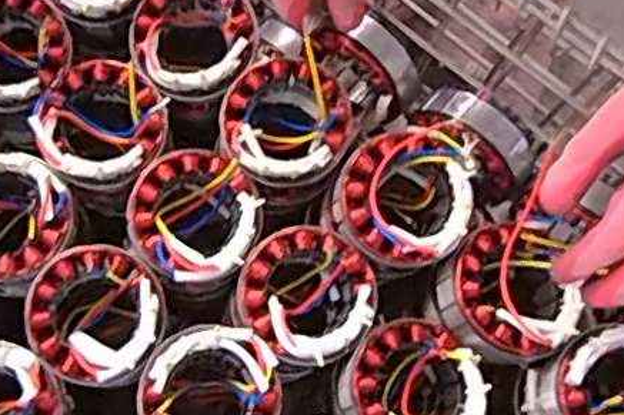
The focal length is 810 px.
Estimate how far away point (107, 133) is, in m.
0.538
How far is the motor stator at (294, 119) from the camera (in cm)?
55.3
